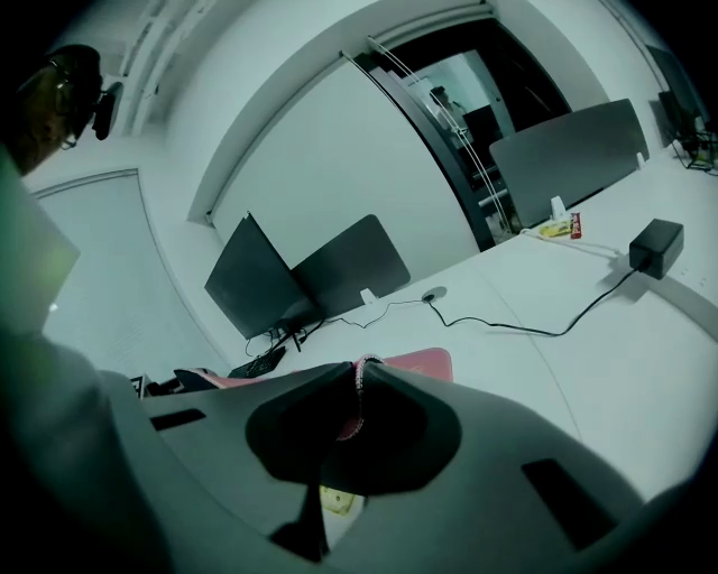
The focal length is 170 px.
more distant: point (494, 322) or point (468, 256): Point (468, 256).
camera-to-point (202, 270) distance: 85.2 cm.
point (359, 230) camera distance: 48.7 cm.
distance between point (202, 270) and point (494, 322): 137.5 cm.
